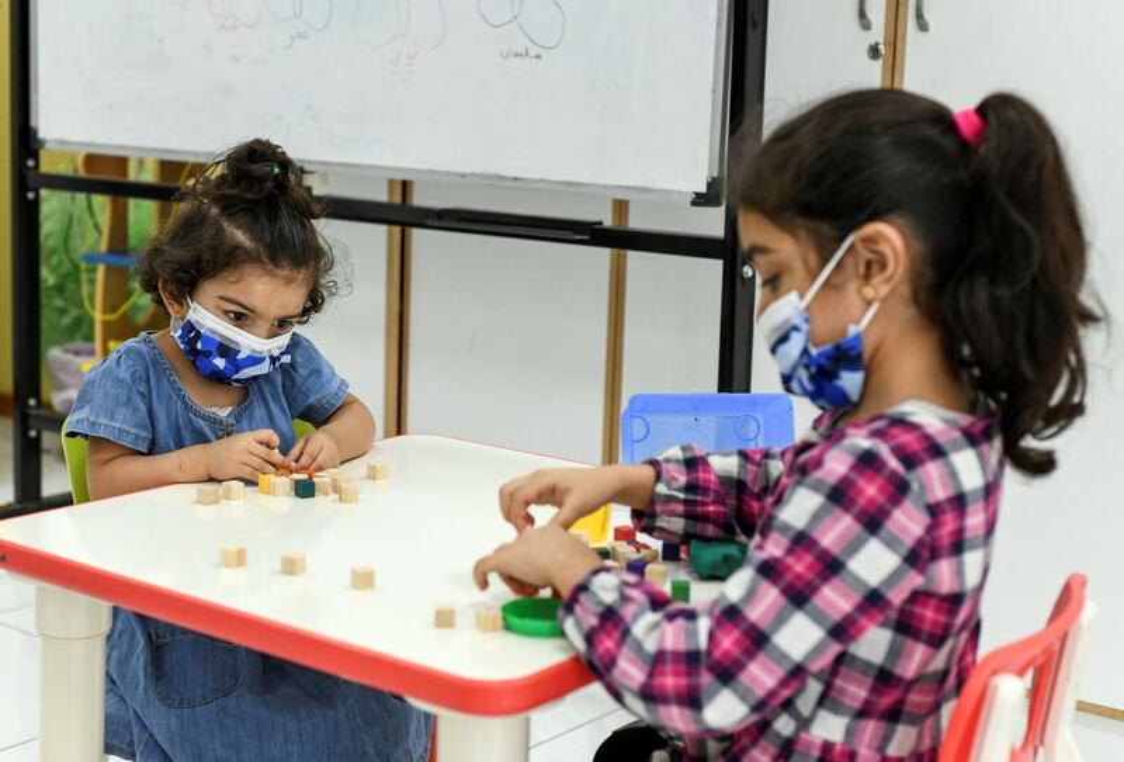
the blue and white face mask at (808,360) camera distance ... 6 feet
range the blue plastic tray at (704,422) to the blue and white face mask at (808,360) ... 2 feet
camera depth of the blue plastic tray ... 7 feet
